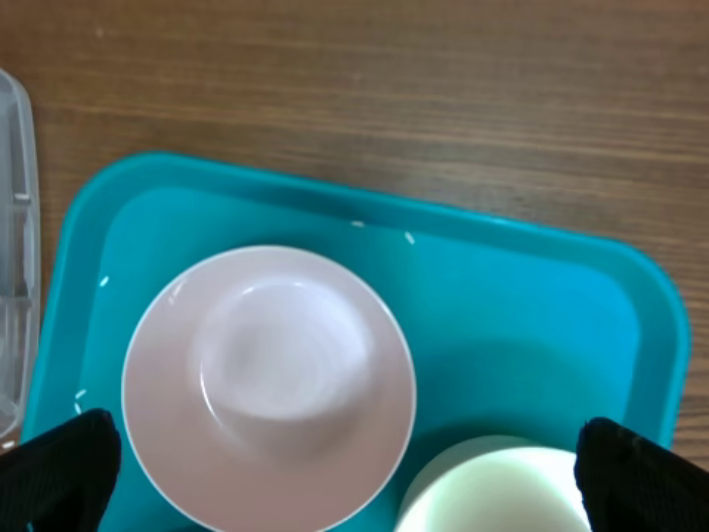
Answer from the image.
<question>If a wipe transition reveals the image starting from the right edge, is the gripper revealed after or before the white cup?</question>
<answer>After.</answer>
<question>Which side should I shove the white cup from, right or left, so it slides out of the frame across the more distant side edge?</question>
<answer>Right.</answer>
